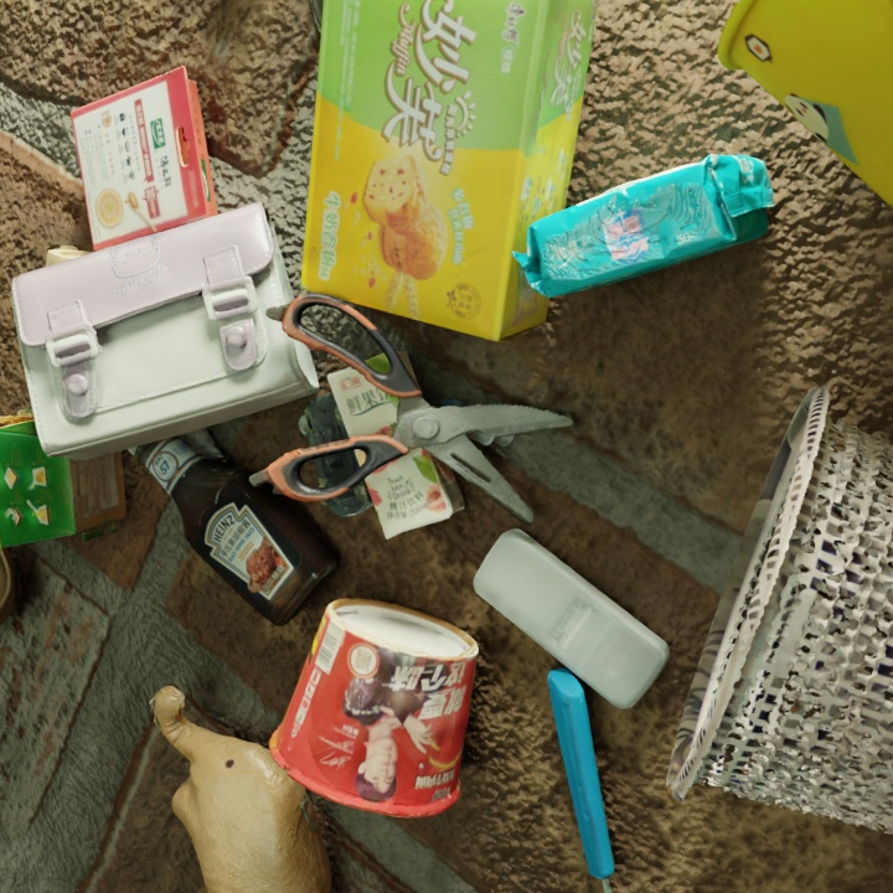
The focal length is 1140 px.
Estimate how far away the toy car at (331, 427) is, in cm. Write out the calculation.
Edge pixels: (313, 398), (355, 515)
Actual size ≈ 9.1 cm
Size in pixels = √((355 - 313)² + (515 - 398)²) = 124 px
Distance = focal length × actual size / size in pixels = 1140 × 9.1 / 124 = 83.7 cm
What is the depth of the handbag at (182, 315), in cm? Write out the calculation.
Edge pixels: (24, 375), (293, 296)
Actual size ≈ 20.3 cm
Size in pixels = √((293 - 24)² + (375 - 296)²) = 280 px
Distance = focal length × actual size / size in pixels = 1140 × 20.3 / 280 = 82.7 cm
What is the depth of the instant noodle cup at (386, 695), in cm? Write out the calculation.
Edge pixels: (416, 611), (351, 807)
Actual size ≈ 14.2 cm
Size in pixels = √((416 - 351)² + (807 - 611)²) = 206 px
Distance = focal length × actual size / size in pixels = 1140 × 14.2 / 206 = 78.6 cm
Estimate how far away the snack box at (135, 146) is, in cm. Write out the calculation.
Edge pixels: (132, 87), (156, 232)
Actual size ≈ 11.5 cm
Size in pixels = √((156 - 132)² + (232 - 87)²) = 147 px
Distance = focal length × actual size / size in pixels = 1140 × 11.5 / 147 = 89.2 cm
